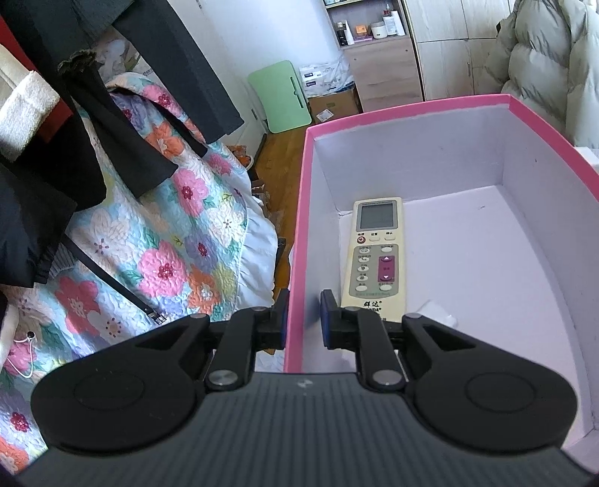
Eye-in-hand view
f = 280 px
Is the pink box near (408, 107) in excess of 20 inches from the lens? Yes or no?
No
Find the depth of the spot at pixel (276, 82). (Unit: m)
1.996
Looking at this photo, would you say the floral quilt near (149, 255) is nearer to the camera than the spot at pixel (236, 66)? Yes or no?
Yes
